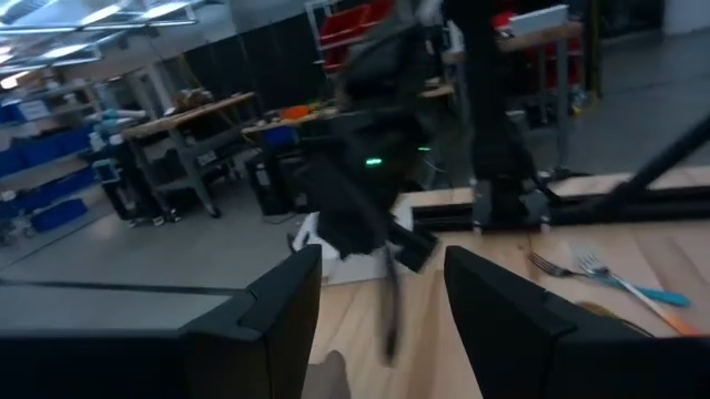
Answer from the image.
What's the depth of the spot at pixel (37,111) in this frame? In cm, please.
approximately 462.1 cm
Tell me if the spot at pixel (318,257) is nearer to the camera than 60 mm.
no
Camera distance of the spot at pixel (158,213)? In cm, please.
approximately 368.0 cm
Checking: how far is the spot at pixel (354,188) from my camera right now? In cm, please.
approximately 28.1 cm
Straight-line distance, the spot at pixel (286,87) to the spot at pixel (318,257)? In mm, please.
approximately 4711 mm
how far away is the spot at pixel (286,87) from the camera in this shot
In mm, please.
approximately 4491 mm
